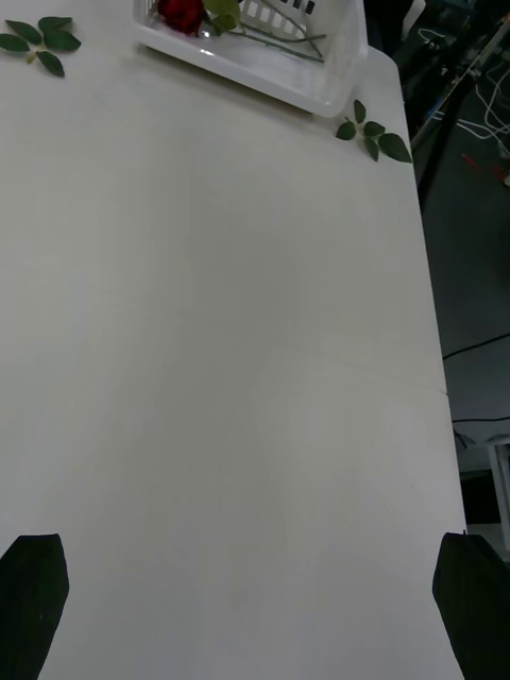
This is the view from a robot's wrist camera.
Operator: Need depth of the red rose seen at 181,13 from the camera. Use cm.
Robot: 65.8
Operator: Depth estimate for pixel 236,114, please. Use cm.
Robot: 63.6
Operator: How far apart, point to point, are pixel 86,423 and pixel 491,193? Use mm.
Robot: 2680
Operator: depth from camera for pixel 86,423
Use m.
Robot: 0.342
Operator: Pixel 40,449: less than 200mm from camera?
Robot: No.
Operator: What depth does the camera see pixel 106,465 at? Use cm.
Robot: 33.1
